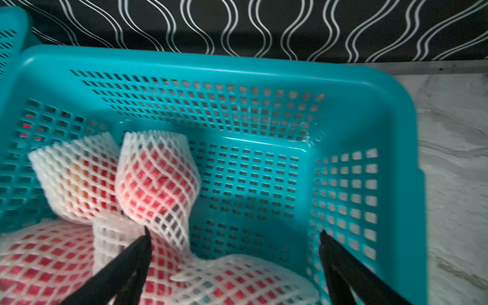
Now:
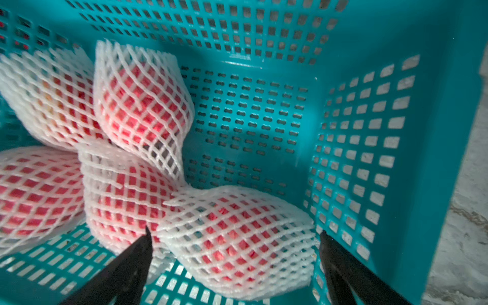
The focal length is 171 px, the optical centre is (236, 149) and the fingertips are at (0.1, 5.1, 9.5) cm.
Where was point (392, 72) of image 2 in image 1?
[361, 157]
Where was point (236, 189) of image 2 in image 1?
[241, 259]
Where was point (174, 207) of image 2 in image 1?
[181, 282]
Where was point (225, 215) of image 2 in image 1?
[231, 290]
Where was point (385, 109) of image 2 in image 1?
[361, 187]
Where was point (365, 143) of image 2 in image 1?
[351, 214]
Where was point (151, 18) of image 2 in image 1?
[164, 104]
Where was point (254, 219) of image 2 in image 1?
[260, 294]
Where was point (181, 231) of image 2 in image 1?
out of view
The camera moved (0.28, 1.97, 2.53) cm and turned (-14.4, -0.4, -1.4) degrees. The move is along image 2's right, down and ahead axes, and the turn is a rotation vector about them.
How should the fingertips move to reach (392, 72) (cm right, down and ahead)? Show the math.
Same point in image 1: (361, 157)
Lens distortion: small, but non-square pixels can throw off triangulation
Depth by eye ≈ 10.7 cm
Right of the camera ≈ 9.8 cm
Down from the camera ≈ -4.5 cm
From the fingertips = (right, down, depth) − fingertips = (9.8, -4.5, 10.7) − (0.1, 5.1, 9.5) = (9.7, -9.6, 1.2) cm
Between the fingers? no
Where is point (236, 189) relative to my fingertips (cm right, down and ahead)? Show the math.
Same point in image 1: (241, 259)
Lens distortion: small, but non-square pixels can throw off triangulation
Depth by eye ≈ 15.0 cm
Right of the camera ≈ 0.0 cm
Down from the camera ≈ 3.3 cm
From the fingertips = (right, down, depth) − fingertips = (0.0, 3.3, 15.0) − (0.1, 5.1, 9.5) = (-0.1, -1.8, 5.5) cm
Between the fingers? no
